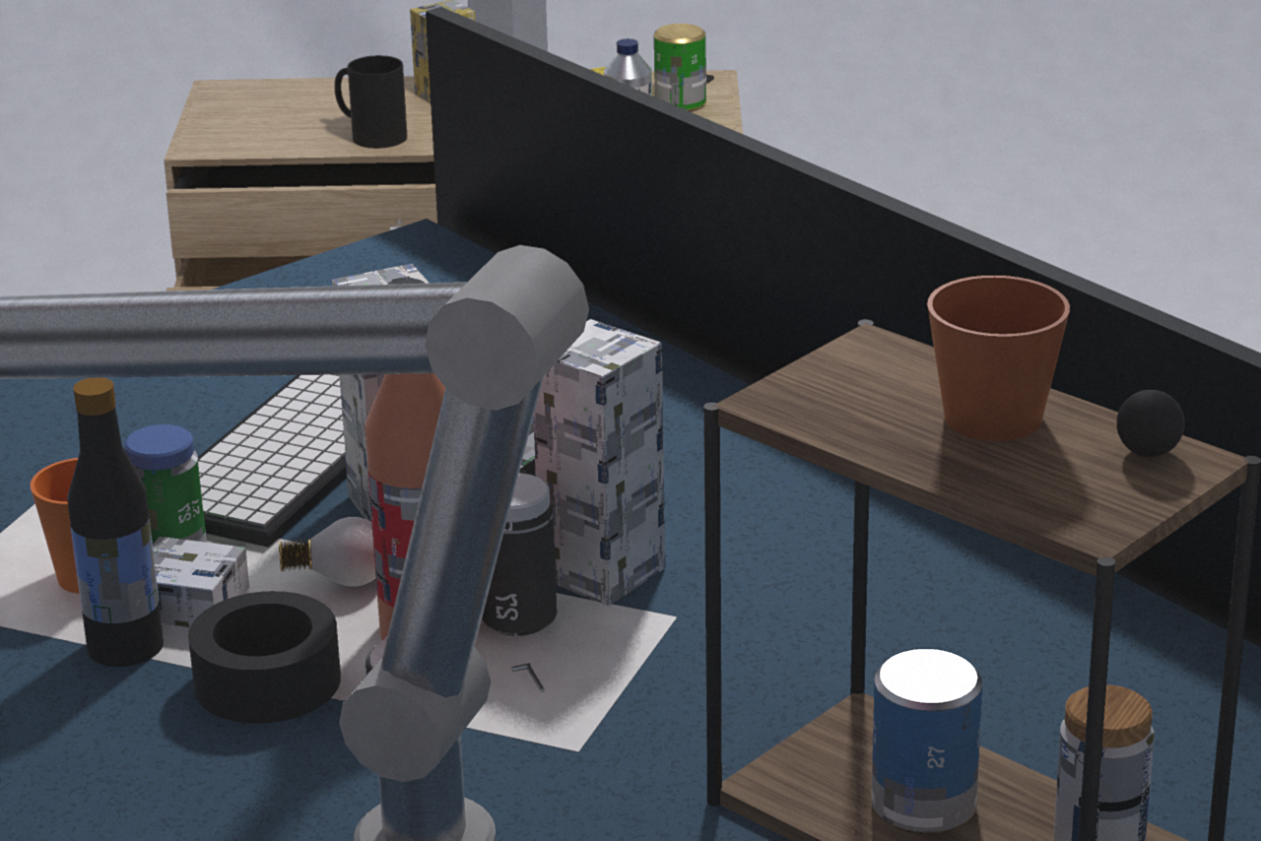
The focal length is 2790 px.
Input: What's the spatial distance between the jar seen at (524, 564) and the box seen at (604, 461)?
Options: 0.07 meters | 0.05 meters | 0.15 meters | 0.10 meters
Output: 0.10 meters
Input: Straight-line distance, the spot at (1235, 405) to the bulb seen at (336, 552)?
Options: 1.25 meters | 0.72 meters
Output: 0.72 meters
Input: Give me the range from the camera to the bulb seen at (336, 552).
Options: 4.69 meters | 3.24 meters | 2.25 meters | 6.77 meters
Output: 2.25 meters
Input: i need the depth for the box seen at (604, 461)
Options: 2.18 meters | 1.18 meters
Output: 2.18 meters
